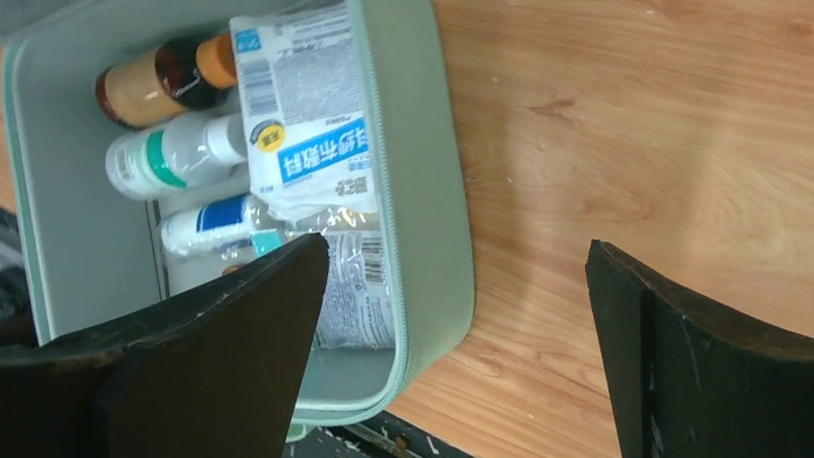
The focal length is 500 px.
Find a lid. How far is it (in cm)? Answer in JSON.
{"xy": [223, 130], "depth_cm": 28.5}
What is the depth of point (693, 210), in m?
0.234
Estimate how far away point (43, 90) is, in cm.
30.5
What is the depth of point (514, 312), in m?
0.272
